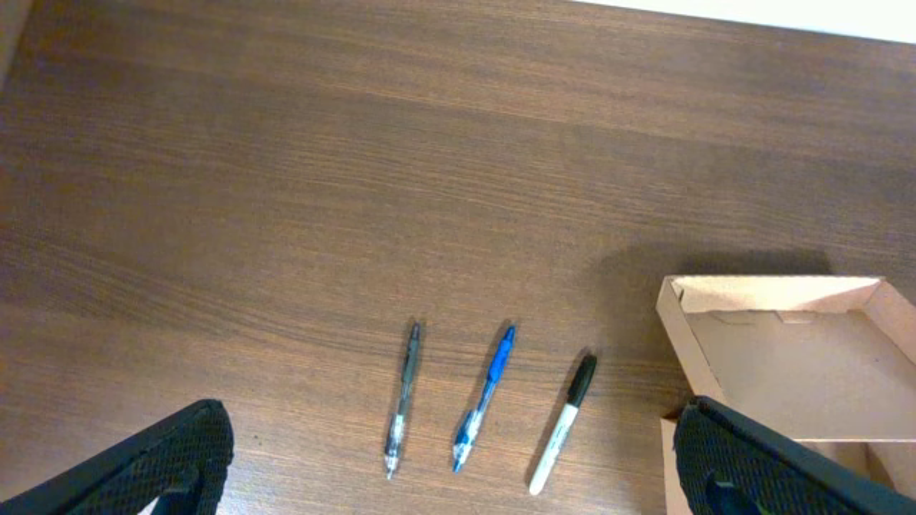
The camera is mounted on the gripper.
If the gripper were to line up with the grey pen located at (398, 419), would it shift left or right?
left
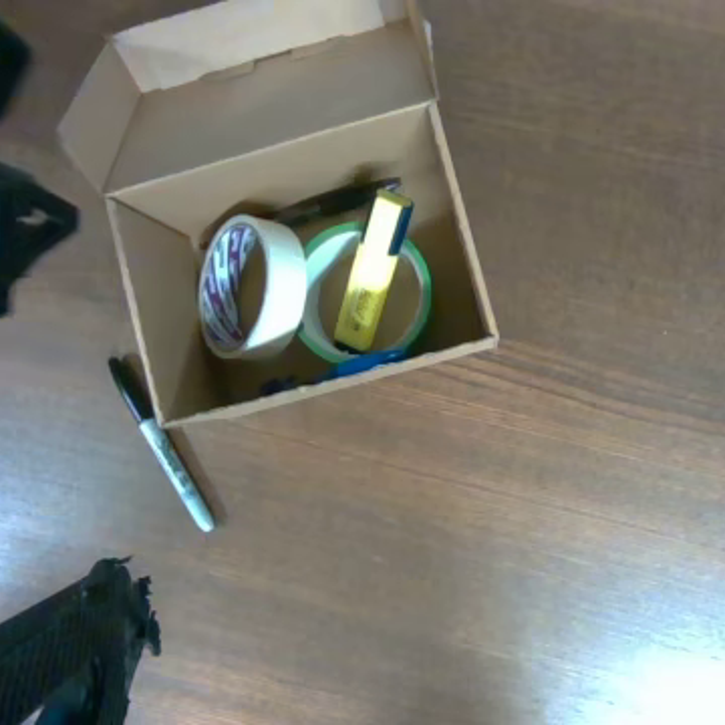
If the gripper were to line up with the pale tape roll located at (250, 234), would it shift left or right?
left
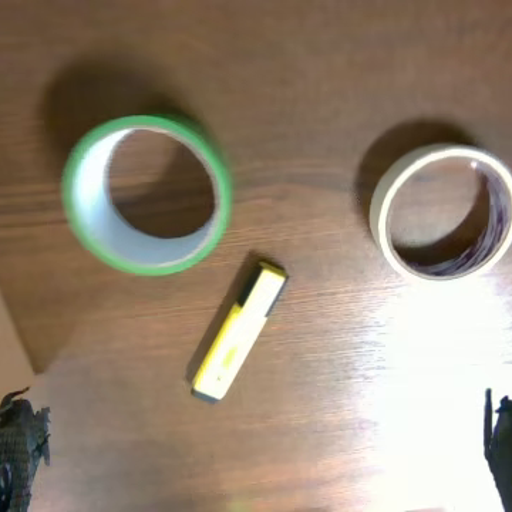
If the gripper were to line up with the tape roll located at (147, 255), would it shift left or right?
left
